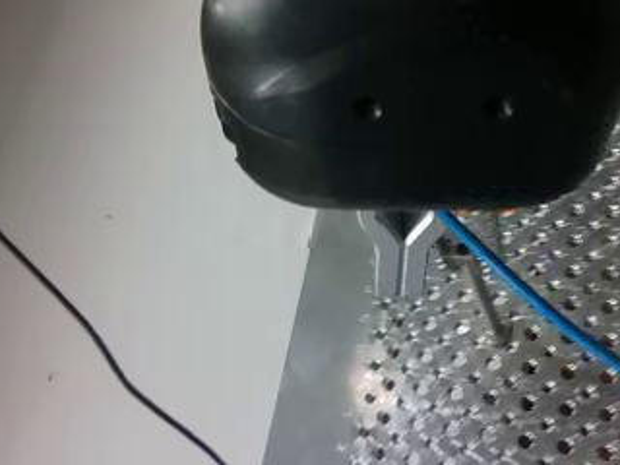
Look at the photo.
[INFO] the thin post located at (487, 303) depth estimate: 34 cm
[INFO] the spot at (334, 256) depth estimate: 40 cm
[INFO] the spot at (181, 235) depth estimate: 47 cm
[INFO] the spot at (512, 402) depth estimate: 32 cm
